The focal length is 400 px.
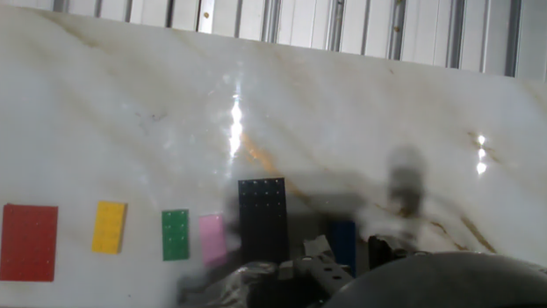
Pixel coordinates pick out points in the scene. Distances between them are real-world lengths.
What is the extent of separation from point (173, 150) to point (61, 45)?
0.099 metres

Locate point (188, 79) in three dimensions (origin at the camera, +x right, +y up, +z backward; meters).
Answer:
(-0.057, 0.050, -0.270)

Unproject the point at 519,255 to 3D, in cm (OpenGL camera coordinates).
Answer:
(18.1, -7.5, -29.0)

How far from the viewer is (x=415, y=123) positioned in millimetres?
285

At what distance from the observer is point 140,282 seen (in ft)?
0.864

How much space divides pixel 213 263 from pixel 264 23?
0.168m

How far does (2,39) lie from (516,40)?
35.8 cm

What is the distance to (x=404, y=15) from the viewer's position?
28.8cm

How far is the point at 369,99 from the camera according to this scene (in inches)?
11.11

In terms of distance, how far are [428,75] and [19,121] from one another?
278 mm

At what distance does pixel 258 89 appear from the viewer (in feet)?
0.902

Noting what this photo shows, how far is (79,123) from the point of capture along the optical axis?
0.263 metres

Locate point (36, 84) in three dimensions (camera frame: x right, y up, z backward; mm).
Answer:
(-153, 45, -261)

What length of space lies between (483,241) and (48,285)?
30.0cm

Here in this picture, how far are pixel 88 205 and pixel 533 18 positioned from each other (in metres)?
0.346

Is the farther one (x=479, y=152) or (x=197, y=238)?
(x=479, y=152)

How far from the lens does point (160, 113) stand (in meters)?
0.268

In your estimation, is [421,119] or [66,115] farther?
[421,119]

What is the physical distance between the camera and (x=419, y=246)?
0.283 meters

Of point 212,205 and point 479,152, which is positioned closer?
point 212,205

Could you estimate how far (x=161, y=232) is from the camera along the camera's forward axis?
264 millimetres
